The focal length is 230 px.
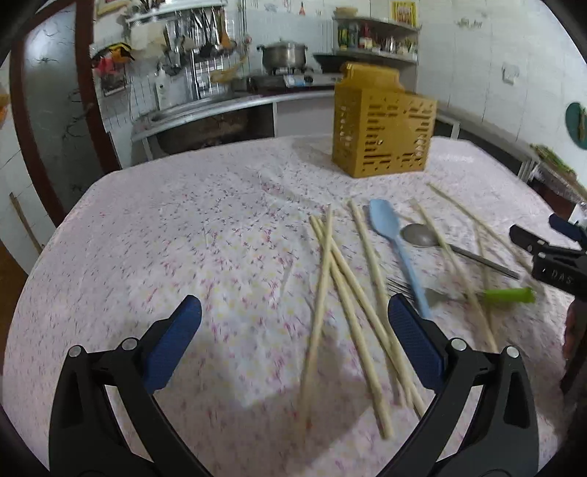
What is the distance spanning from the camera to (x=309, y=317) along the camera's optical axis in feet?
0.534

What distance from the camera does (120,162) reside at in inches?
41.43

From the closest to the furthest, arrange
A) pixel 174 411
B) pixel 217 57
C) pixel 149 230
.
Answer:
pixel 174 411 → pixel 149 230 → pixel 217 57

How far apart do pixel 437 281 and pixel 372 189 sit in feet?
0.511

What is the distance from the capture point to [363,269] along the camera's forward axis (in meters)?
0.194

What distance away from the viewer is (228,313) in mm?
166

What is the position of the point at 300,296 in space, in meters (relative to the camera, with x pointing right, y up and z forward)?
(0.006, -0.050, 0.177)

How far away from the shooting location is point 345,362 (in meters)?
0.135

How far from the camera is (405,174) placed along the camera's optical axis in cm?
32.6

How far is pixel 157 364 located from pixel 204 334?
0.321ft

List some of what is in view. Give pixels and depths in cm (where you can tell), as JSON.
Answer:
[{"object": "pot", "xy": [282, 55], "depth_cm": 93.6}, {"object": "sink counter", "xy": [205, 110], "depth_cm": 73.9}, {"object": "light blue spoon", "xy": [394, 241], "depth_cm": 21.4}, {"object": "green-handled fork", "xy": [506, 294]}, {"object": "yellow slotted utensil holder", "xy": [383, 130], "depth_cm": 27.4}, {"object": "brown door", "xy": [44, 110]}]

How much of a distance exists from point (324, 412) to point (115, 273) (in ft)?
0.773

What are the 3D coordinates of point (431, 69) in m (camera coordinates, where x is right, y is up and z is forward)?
(1.167, 1.387, 1.257)

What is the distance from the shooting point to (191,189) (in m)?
0.298

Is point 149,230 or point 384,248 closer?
point 384,248

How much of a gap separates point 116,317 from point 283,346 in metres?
0.155

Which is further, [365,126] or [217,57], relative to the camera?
[217,57]

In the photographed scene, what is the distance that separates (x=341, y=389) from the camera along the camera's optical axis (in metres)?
0.121
